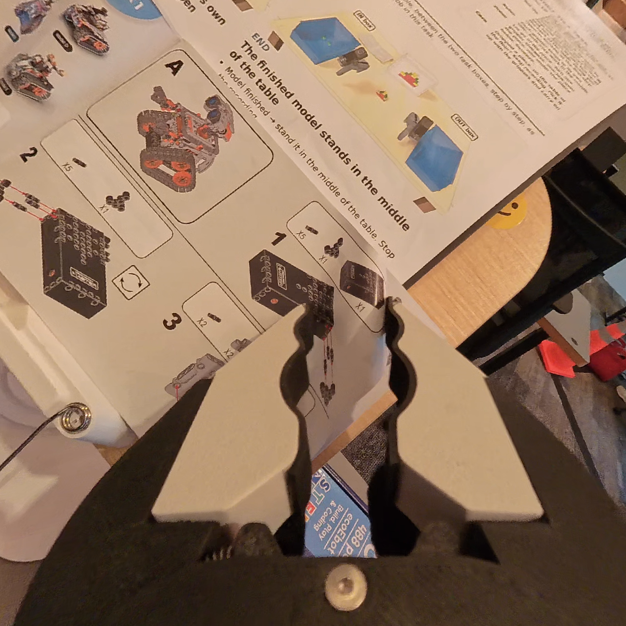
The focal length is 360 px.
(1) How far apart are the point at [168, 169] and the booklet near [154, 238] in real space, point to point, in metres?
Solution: 0.032
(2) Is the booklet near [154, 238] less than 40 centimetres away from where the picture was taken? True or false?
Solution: true
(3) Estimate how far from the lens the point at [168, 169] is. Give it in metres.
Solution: 0.171
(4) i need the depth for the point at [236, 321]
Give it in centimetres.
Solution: 15.7
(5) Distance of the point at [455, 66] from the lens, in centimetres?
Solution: 18.2
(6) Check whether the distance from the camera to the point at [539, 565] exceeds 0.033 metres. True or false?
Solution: true
